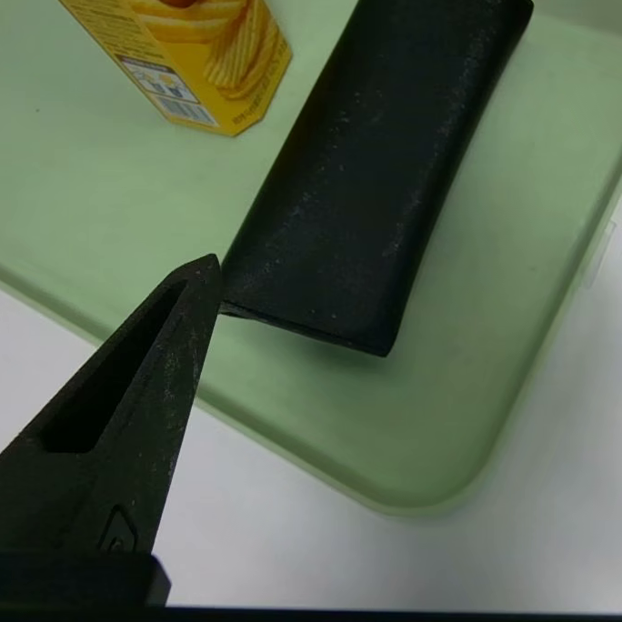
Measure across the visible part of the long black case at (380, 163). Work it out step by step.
Real size ≈ 6.7 cm
Edge pixels: (293, 127), (448, 192)
Size in pixels = √((448 − 293)² + (192 − 127)²) = 168 px
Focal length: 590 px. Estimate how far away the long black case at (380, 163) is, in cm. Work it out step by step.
Depth = focal length × real size / size in pixels = 590 × 6.7 / 168 = 23.5 cm
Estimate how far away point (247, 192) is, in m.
0.271
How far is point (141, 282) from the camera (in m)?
0.266
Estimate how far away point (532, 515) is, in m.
0.208
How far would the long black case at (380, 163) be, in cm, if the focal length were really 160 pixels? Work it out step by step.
Depth = focal length × real size / size in pixels = 160 × 6.7 / 168 = 6.4 cm
